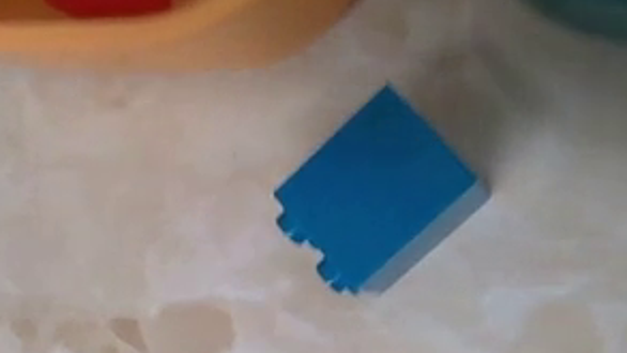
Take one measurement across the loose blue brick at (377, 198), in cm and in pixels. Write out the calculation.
Real span: about 3.9 cm
Opposite edges: (319, 254), (441, 137)
Span in the image = sqrt((441 - 319)^2 + (254 - 137)^2) = 169 px
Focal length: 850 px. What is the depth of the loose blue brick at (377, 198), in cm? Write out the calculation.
Distance from the camera = focal length * real span / span in the image = 850 * 3.9 / 169 = 19.6 cm
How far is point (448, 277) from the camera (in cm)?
22.2
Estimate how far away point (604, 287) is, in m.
0.21
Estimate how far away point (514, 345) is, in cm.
21.5
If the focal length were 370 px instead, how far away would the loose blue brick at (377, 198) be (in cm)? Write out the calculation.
Distance from the camera = focal length * real span / span in the image = 370 * 3.9 / 169 = 8.5 cm
